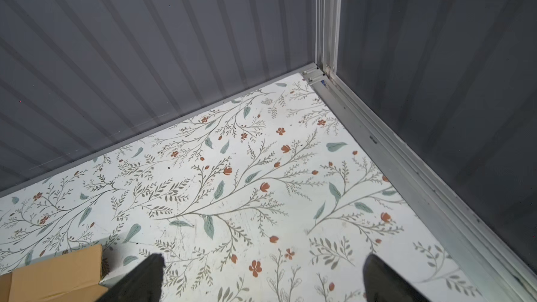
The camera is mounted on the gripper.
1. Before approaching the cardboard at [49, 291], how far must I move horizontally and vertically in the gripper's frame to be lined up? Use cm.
left 31.3 cm, then down 22.1 cm
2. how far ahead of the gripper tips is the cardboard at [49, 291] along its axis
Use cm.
about 11.9 cm
